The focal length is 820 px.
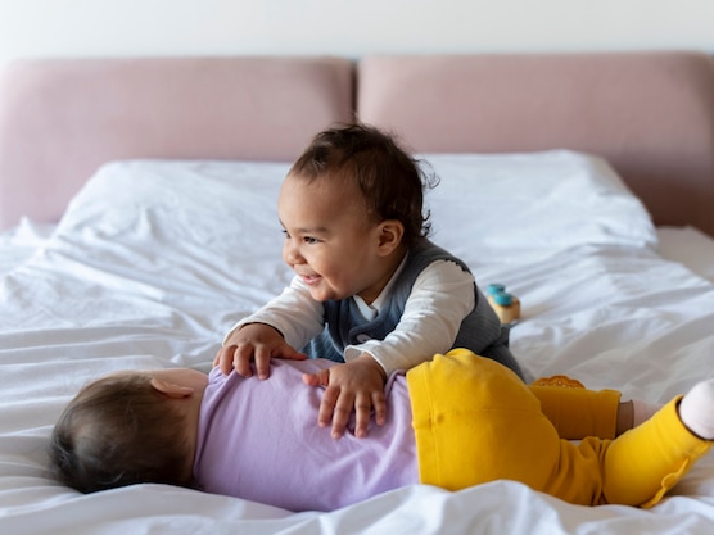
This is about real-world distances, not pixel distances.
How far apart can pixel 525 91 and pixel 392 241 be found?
1223 millimetres

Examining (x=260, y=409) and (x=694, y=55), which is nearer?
(x=260, y=409)

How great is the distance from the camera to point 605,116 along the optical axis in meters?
2.20

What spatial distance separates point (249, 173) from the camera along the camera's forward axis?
2.04 metres

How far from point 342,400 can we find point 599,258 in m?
1.02

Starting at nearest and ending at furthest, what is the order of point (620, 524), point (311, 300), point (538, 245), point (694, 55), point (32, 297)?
1. point (620, 524)
2. point (311, 300)
3. point (32, 297)
4. point (538, 245)
5. point (694, 55)

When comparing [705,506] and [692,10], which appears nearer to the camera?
[705,506]

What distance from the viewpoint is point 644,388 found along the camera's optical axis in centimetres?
125

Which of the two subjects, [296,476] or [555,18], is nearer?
[296,476]

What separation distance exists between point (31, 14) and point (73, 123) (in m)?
0.39

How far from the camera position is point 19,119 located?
227cm

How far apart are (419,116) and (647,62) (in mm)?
623

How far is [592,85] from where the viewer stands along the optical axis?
2.19 metres

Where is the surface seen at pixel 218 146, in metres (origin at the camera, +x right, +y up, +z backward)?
(-0.38, 0.33, -2.25)

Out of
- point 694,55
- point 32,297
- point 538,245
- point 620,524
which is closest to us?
point 620,524

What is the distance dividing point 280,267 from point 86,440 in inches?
35.2

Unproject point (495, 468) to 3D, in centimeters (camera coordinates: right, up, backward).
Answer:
(14, -21, -86)

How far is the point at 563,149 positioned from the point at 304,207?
4.35ft

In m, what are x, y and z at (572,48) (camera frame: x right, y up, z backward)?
(0.61, 0.62, -2.33)

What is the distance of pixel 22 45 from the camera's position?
94.4 inches

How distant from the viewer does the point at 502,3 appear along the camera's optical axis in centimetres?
231

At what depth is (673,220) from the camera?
2.27 m

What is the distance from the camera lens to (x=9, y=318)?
1.47 meters
